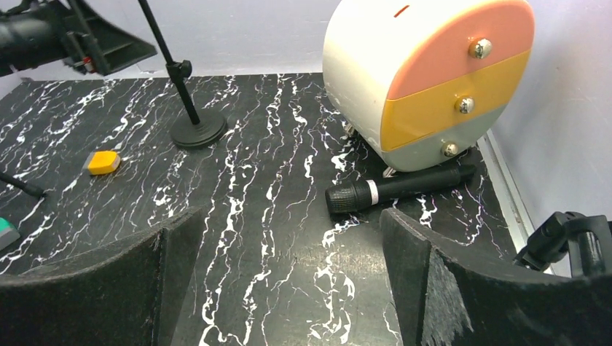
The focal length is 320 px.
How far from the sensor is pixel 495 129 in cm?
57.0

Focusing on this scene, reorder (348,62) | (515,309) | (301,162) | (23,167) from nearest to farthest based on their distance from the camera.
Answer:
(515,309)
(348,62)
(301,162)
(23,167)

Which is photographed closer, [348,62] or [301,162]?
[348,62]

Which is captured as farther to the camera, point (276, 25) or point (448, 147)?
point (276, 25)

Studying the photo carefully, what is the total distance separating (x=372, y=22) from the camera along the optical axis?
1.252ft

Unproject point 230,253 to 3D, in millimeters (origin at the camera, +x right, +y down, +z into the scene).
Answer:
(-106, 114, 443)

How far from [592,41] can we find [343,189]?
0.34m

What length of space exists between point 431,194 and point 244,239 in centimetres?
28.7

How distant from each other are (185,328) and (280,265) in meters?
0.14

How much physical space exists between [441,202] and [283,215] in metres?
0.24

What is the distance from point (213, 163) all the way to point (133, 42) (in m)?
0.23

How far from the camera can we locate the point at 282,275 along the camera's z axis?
0.41 metres

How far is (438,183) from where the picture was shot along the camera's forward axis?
0.46 m

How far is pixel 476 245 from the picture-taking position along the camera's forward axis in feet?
1.36

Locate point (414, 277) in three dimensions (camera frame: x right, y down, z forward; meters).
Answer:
(0.036, 0.034, 0.103)

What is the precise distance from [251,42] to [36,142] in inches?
20.05

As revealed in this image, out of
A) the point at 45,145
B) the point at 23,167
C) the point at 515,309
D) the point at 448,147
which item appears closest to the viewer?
the point at 515,309

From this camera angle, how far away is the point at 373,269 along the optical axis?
408 mm

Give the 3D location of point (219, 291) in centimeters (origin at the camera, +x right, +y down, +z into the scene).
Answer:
(-11.2, 15.3, 40.7)

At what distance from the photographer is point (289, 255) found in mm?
432

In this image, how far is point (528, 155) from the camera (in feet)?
1.56

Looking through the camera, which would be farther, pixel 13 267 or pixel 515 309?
pixel 13 267

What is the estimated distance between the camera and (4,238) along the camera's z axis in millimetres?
480
